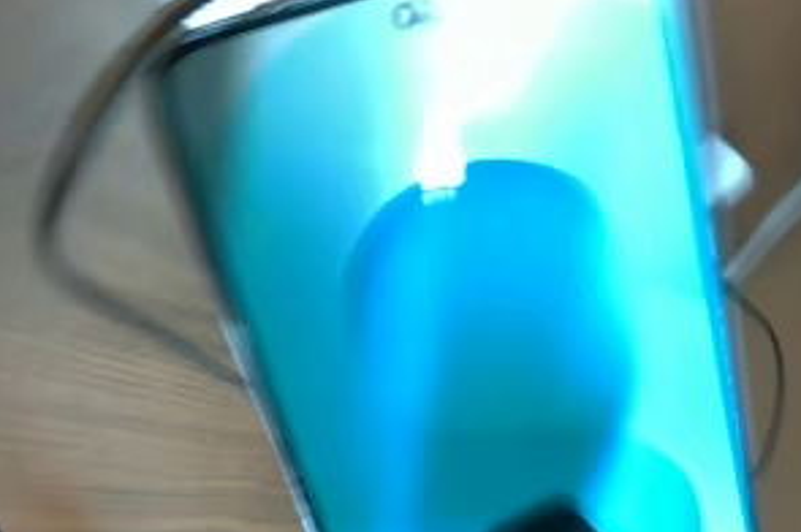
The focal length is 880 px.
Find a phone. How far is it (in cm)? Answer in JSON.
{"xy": [433, 120], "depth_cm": 11.6}
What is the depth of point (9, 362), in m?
0.315
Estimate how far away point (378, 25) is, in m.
0.110
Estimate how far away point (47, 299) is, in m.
0.305
